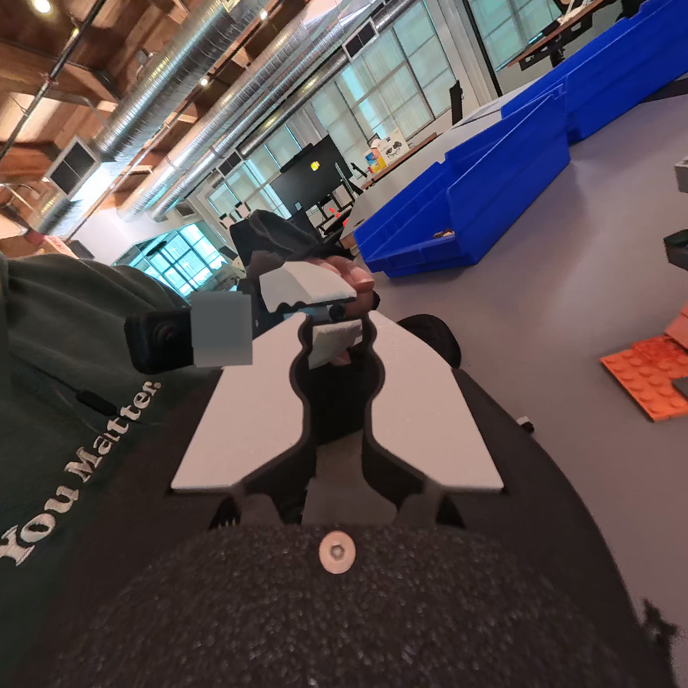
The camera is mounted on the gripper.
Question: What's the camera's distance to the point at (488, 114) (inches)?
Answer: ~41.8 in

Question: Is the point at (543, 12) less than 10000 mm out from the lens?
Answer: yep

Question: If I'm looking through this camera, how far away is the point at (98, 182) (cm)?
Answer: ~348.9 cm

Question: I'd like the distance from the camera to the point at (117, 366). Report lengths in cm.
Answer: ~27.8 cm

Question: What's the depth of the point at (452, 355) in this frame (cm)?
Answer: ~26.7 cm

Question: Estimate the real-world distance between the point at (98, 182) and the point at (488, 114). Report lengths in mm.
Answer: ~4310 mm

